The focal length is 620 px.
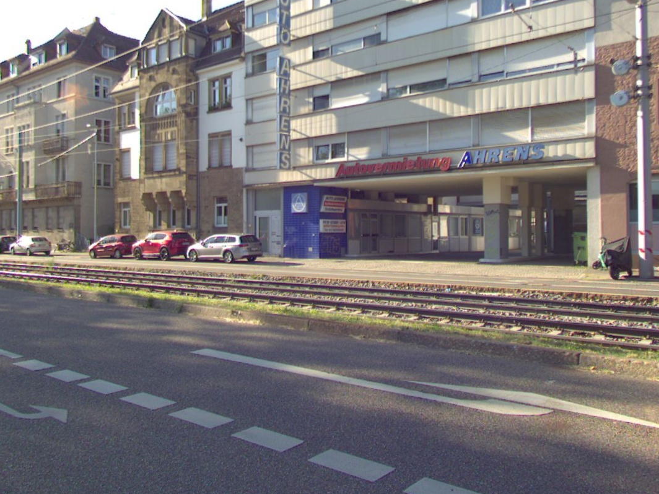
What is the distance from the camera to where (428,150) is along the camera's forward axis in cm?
2922

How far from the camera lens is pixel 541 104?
71.8ft

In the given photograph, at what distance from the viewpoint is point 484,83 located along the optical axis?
2720 centimetres

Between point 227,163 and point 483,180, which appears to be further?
point 227,163

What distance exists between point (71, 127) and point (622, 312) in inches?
1842

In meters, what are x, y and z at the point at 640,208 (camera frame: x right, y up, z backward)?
(11.84, 1.44, -24.47)

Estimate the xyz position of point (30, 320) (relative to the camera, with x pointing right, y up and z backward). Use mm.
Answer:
(-4728, -1125, -9506)

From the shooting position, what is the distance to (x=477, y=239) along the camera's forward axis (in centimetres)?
4852

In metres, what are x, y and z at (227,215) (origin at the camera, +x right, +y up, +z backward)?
(-6.33, 1.93, -37.74)

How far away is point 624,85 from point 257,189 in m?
19.9

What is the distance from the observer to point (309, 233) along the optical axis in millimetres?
33808

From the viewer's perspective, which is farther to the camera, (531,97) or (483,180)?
(483,180)

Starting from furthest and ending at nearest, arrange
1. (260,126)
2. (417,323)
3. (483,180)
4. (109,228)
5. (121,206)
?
1. (109,228)
2. (121,206)
3. (260,126)
4. (483,180)
5. (417,323)

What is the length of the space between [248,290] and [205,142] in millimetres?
24070

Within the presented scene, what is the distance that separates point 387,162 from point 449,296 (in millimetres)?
16279

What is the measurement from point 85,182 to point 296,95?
24.6 meters

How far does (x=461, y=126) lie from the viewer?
28219mm

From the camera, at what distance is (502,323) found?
1075 centimetres

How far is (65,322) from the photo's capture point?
9.19 meters

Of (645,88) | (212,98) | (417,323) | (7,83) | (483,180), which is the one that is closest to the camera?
(417,323)

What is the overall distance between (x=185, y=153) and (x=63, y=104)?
18.2m

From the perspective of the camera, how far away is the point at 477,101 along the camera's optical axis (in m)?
27.5

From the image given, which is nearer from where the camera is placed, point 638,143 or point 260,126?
point 638,143
